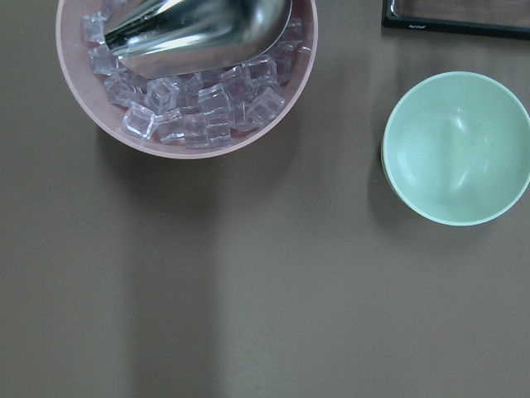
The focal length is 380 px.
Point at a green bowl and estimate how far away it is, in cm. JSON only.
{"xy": [455, 148], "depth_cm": 38.7}
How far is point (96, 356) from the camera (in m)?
0.386
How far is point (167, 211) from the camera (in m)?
0.390
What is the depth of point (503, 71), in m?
0.398
